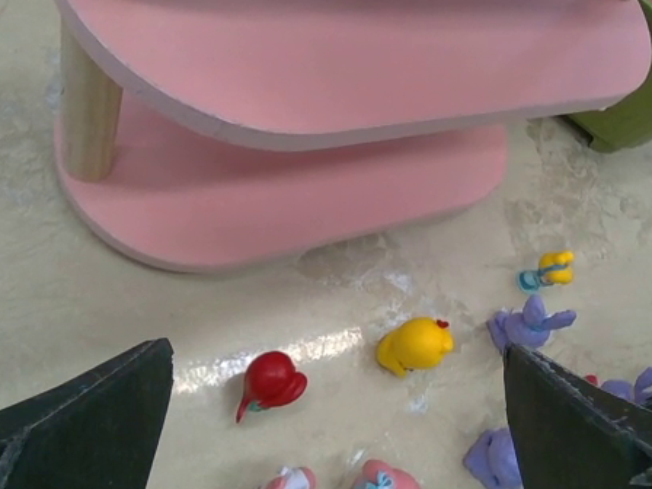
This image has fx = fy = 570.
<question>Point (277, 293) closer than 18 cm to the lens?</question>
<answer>No.</answer>
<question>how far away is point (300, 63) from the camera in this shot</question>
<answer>25.9 cm.</answer>
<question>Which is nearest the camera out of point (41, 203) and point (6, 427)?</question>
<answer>Point (6, 427).</answer>
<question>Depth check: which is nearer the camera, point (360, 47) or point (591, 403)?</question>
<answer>Point (591, 403).</answer>
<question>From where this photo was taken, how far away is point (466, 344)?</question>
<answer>47.1 cm.</answer>
